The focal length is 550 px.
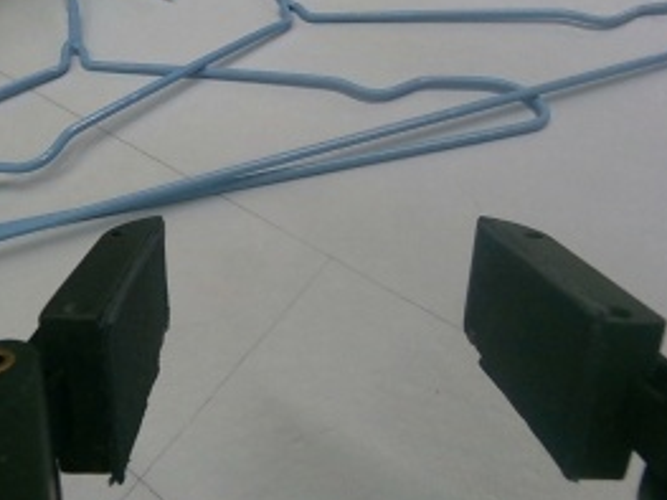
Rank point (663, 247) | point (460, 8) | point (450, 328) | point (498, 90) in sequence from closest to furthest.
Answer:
point (450, 328) < point (663, 247) < point (498, 90) < point (460, 8)

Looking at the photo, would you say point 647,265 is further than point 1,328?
Yes

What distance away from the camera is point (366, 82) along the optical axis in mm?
255

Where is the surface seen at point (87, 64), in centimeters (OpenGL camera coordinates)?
(-12.2, 9.2, -25.9)

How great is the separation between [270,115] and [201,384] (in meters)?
0.126

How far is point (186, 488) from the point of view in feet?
0.483

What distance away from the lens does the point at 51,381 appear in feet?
0.216

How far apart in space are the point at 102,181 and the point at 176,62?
83mm

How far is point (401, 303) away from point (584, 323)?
0.110m

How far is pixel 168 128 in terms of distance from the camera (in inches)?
9.20

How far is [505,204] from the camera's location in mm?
212

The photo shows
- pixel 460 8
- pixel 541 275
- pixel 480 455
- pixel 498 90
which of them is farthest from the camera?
pixel 460 8

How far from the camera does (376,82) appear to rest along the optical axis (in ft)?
0.837

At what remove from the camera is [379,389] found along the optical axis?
16.7 cm

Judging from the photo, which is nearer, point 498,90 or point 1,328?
point 1,328

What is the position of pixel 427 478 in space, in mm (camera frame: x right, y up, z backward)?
(24, -60, -152)

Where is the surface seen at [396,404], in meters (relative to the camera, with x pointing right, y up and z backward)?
(0.018, -0.045, -0.164)

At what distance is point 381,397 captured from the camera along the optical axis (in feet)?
0.542

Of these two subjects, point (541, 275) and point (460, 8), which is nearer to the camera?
point (541, 275)

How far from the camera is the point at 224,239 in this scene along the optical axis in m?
0.198

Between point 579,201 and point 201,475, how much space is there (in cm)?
16.2

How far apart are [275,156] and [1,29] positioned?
0.189 metres
